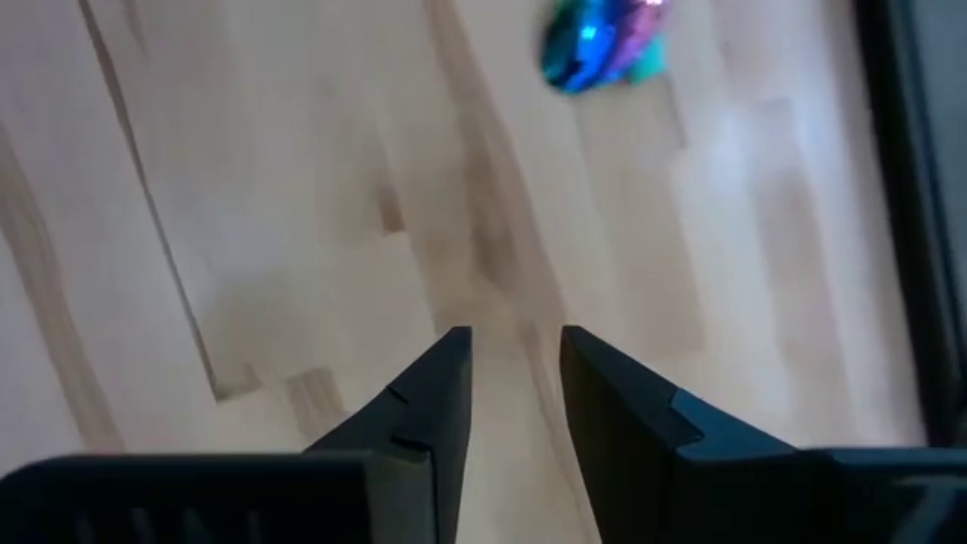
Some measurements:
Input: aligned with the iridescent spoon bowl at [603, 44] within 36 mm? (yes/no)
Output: no
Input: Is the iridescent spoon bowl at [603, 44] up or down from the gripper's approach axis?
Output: up
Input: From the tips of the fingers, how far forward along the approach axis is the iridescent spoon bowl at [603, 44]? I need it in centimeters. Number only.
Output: 14.0
